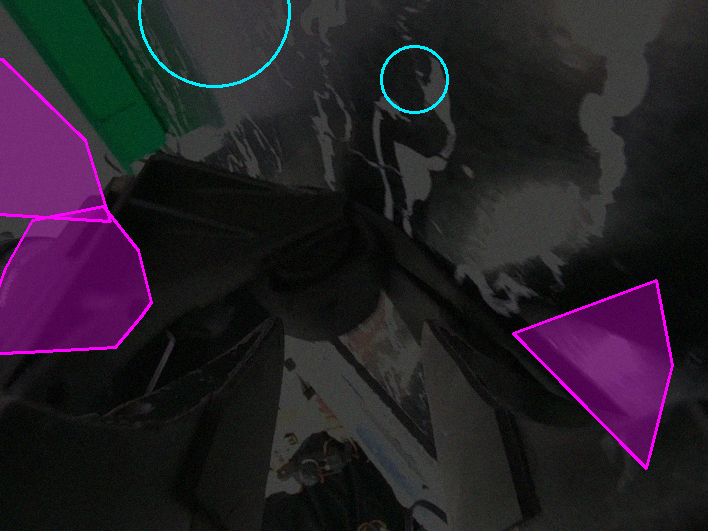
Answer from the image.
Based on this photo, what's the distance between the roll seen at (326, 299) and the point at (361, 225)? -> 3.1 cm
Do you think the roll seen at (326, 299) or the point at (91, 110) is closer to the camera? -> the roll seen at (326, 299)
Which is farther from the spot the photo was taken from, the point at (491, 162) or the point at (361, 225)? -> the point at (361, 225)
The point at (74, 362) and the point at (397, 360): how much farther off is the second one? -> 13.4 cm
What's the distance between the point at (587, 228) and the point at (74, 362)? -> 14.0 cm
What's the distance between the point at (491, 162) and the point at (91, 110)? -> 45.7 cm
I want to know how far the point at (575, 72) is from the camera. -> 6.8 cm
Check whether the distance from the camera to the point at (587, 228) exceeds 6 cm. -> yes
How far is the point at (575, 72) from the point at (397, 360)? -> 21.1 cm
